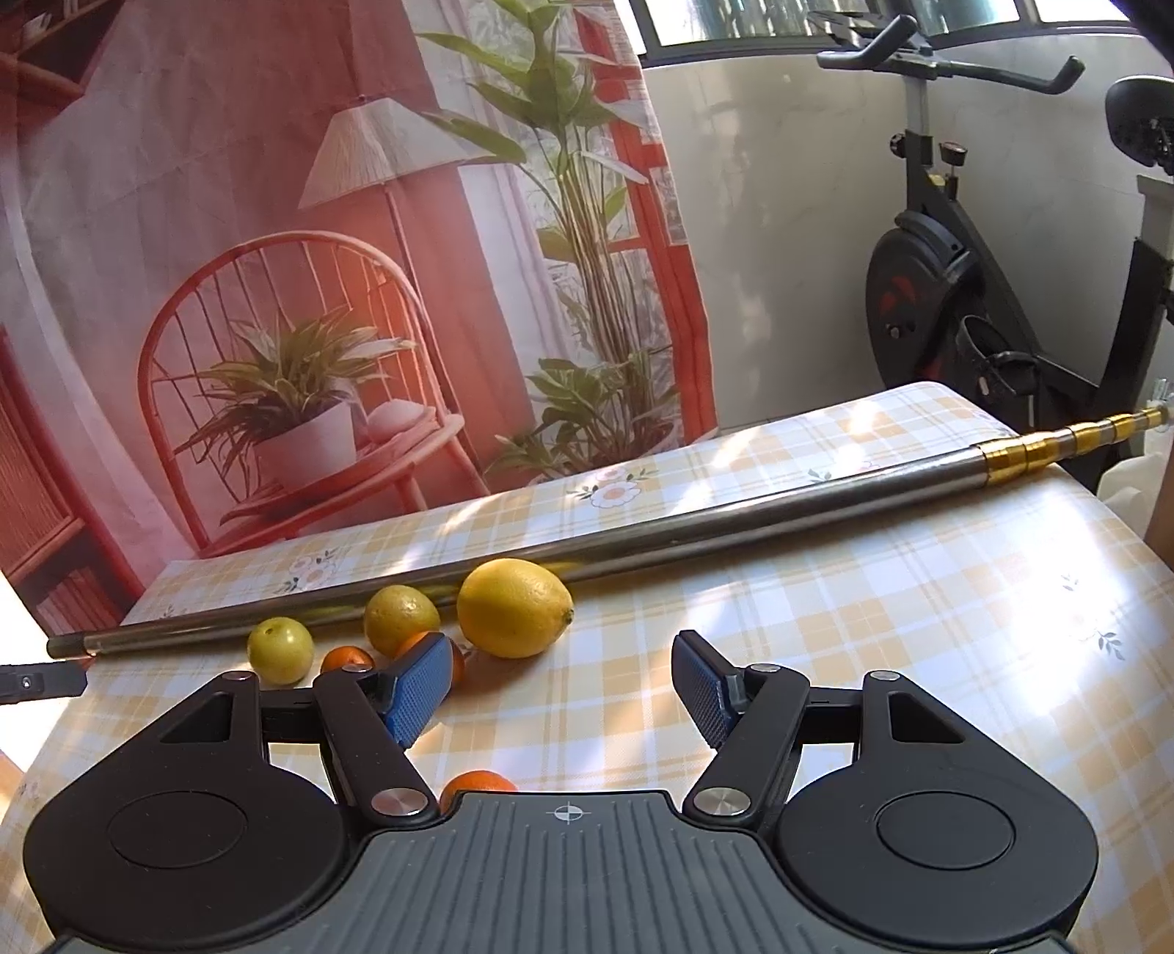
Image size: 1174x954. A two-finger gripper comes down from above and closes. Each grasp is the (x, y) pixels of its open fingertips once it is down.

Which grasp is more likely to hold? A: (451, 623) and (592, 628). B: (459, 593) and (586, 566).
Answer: A

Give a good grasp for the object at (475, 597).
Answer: [[447, 629], [597, 608]]

